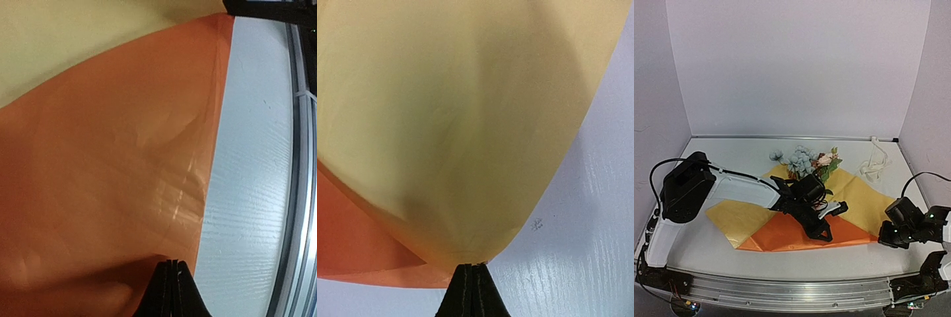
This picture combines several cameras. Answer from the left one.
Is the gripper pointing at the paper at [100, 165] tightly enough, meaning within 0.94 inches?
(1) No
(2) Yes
1
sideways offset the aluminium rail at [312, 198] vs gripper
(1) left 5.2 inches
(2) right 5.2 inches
2
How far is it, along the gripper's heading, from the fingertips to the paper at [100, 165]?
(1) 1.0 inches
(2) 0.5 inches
1
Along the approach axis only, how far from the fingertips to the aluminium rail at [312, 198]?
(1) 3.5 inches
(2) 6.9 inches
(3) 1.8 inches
1
